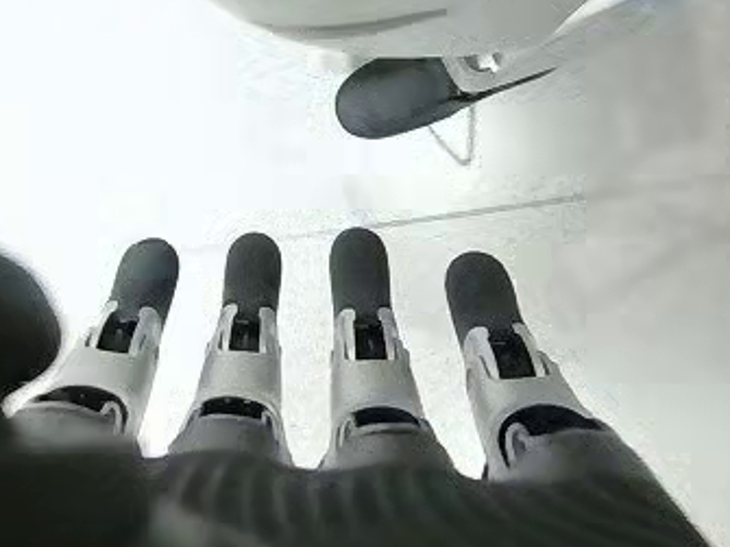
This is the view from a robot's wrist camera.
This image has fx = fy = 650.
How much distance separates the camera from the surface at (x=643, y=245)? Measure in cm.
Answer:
About 56.9cm
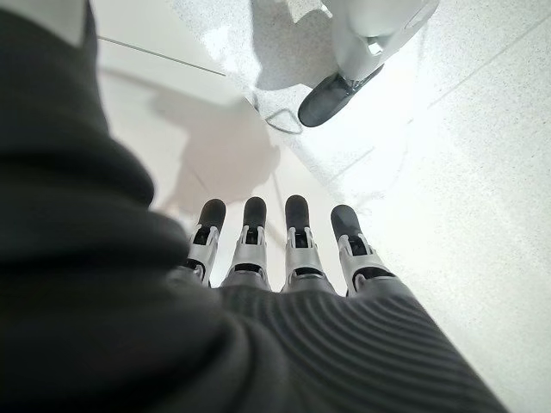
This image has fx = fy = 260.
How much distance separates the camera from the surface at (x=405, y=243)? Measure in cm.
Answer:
About 57.8cm
